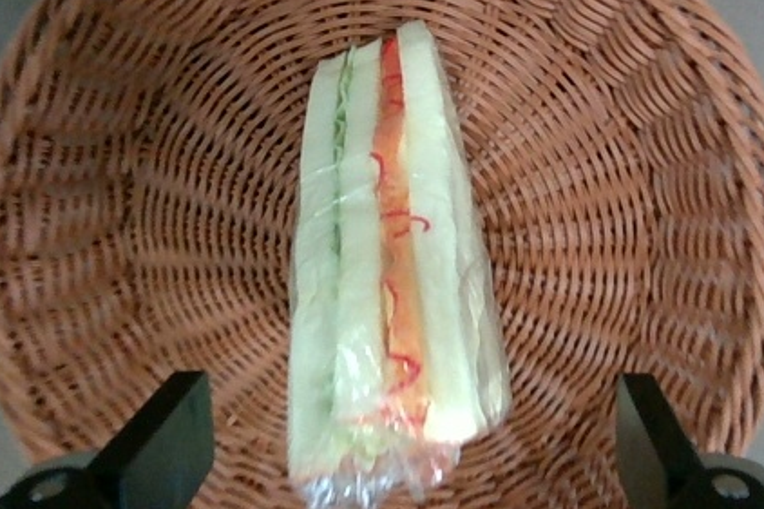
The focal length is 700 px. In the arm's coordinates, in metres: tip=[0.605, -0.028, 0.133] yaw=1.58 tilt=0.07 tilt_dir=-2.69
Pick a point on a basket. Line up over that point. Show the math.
Basket: pixel (650, 76)
Spot straight below the gripper: (423, 370)
Offset right in the picture ≈ 0.075 m
Offset up in the picture ≈ 0.072 m
Picture right, in the arm's axes = (cos(yaw), sin(yaw)) = (cos(1.58), sin(1.58)) = (-0.009, 1.000)
Picture up, in the arm's axes = (-sin(yaw), cos(yaw)) = (-1.000, -0.009)
Move = offset right · picture right + offset up · picture up = 0.075 · (-0.009, 1.000) + 0.072 · (-1.000, -0.009) = (-0.073, 0.074) m
New position = tip + move = (0.605, -0.028) + (-0.073, 0.074) = (0.532, 0.046) m
Distance to move = √((-0.073)² + 0.074²) = 0.104 m
Lined up before the move (within 0.02 m)? 0.104 ≥ 0.02, so no
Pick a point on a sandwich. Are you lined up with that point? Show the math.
Sandwich: pixel (388, 270)
Spot straight below the gripper: (423, 370)
Offset right in the picture ≈ -0.011 m
Offset up in the picture ≈ 0.020 m
Picture right, in the arm's axes = (cos(yaw), sin(yaw)) = (cos(1.58), sin(1.58)) = (-0.009, 1.000)
Picture up, in the arm's axes = (-sin(yaw), cos(yaw)) = (-1.000, -0.009)
Move = offset right · picture right + offset up · picture up = -0.011 · (-0.009, 1.000) + 0.020 · (-1.000, -0.009) = (-0.020, -0.011) m
New position = tip + move = (0.605, -0.028) + (-0.020, -0.011) = (0.585, -0.039) m
Distance to move = √((-0.020)² + (-0.011)²) = 0.023 m
Lined up (within 0.02 m)? 0.023 ≥ 0.02, so no
